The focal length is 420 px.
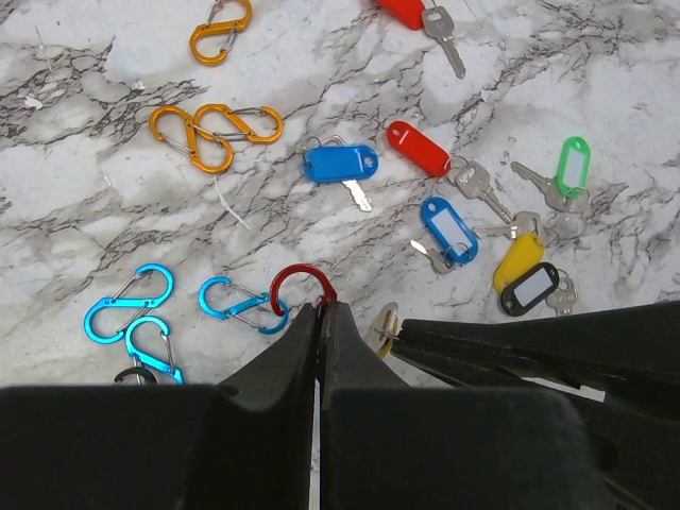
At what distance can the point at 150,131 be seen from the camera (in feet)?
0.781

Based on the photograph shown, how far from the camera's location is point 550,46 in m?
0.310

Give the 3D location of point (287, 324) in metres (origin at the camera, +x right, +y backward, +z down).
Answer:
(-0.033, -0.244, 0.037)

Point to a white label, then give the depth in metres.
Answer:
(448, 227), 0.269 metres

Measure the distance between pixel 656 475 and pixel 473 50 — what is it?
0.286m

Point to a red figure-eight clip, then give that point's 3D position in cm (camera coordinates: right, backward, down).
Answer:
(303, 285), at (-2.4, -24.8, 1.5)

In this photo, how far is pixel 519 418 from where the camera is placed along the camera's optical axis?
0.032 m

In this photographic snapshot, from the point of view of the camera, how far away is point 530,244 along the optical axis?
0.928 ft

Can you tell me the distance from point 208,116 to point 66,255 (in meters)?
0.110

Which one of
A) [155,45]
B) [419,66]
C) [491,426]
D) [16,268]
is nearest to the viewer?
[491,426]

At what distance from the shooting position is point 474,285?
27.4 centimetres

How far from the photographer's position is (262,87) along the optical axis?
256mm

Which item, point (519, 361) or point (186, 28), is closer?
point (519, 361)

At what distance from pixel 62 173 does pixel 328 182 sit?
148mm

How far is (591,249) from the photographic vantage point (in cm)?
29.8

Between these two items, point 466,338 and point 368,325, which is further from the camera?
point 368,325

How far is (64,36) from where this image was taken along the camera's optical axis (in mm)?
233

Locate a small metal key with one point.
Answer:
(388,328)

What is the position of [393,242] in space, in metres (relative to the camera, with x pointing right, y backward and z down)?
(0.031, -0.264, -0.011)

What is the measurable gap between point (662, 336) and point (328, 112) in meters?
0.219
